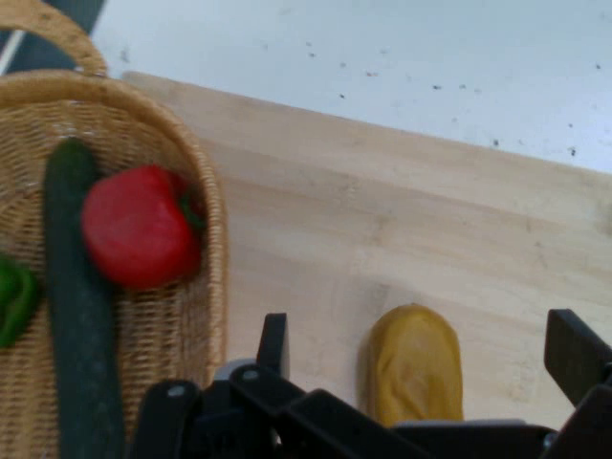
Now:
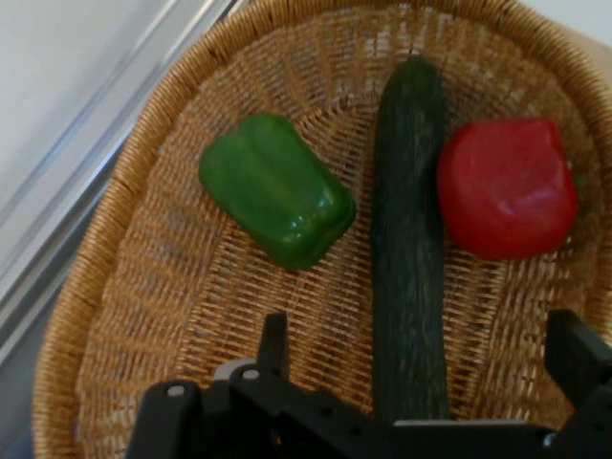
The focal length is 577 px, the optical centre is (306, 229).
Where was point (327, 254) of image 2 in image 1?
[30, 328]
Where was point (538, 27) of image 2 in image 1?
[129, 94]
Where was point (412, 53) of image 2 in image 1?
[69, 136]
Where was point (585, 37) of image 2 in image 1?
[218, 89]
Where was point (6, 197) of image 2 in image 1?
out of view
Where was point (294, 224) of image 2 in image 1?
out of view
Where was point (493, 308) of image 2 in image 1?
[176, 328]
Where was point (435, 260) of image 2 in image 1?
[100, 304]
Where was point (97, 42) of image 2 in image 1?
out of view
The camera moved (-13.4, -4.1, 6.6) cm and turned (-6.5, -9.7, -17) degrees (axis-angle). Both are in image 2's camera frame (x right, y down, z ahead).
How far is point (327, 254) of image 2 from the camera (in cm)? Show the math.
Match in image 1: (30, 328)
Lens distortion: small
Without the rotation = (30, 328) rotated by (6.5, 9.7, 17) degrees = (136, 193)
Disparity in x = 136 - 327 = -191 px
Pixels from centre = 136 - 306 = -170 px
Depth = (focal length * move right - pixels from centre * move ahead) / disparity = (577 * (-13.4) - (-170) * 6.6) / (-191) = (-7731.8 - (-1122)) / (-191) = -6609.8 / (-191) = 34.6 cm
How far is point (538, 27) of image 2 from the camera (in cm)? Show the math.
Match in image 1: (129, 94)
Lens distortion: small
Without the rotation = (129, 94) rotated by (6.5, 9.7, 17) degrees = (282, -4)
Disparity in x = 282 - 538 = -256 px
Pixels from centre = 282 - 306 = -24 px
Depth = (focal length * move right - pixels from centre * move ahead) / disparity = (577 * (-13.4) - (-24) * 6.6) / (-256) = (-7731.8 - (-158.4)) / (-256) = -7573.4 / (-256) = 29.6 cm
